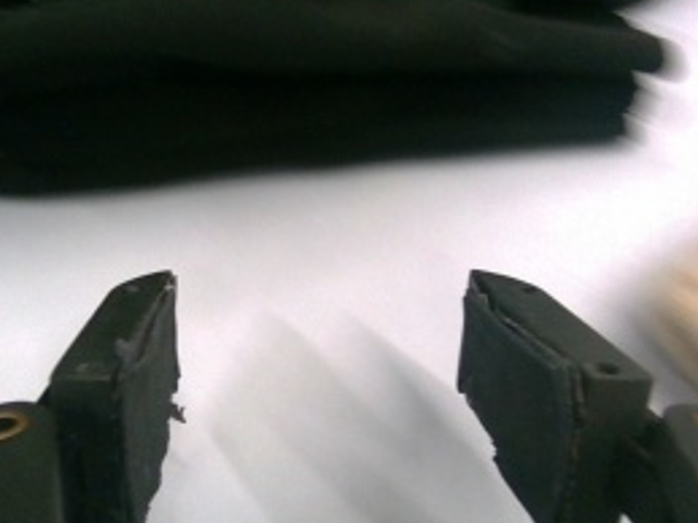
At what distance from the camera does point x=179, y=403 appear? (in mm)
115 millimeters
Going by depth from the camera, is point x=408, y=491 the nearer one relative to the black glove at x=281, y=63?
yep
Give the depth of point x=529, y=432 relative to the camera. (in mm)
76 millimeters
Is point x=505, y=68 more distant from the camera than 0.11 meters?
yep
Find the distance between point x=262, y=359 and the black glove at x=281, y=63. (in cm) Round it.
7 centimeters
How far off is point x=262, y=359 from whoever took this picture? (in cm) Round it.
12 centimeters
